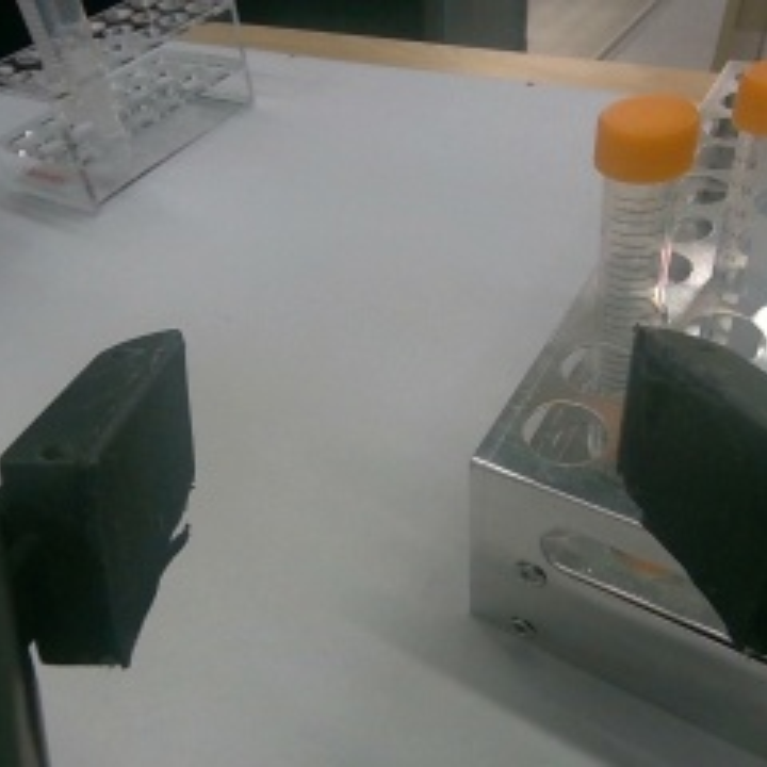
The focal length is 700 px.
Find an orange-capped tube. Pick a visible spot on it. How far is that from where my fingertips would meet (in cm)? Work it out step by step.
Where the fingertips would meet: at (412, 423), depth ~ 11.2 cm
Orange-capped tube: at (647, 123), depth ~ 14.5 cm
Ahead = object depth - fingertip depth = 14.5 - 11.2 = 3.3 cm
Right of the fingertips ~ 5.2 cm
Down from the fingertips ~ -6.1 cm
Total distance = sqrt(ahead**2 + right**2 + down**2) = sqrt(3.3**2 + 5.2**2 + (-6.1)**2) = 8.7 cm
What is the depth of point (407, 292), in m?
0.32
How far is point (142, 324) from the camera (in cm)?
32.5
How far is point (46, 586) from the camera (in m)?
0.07
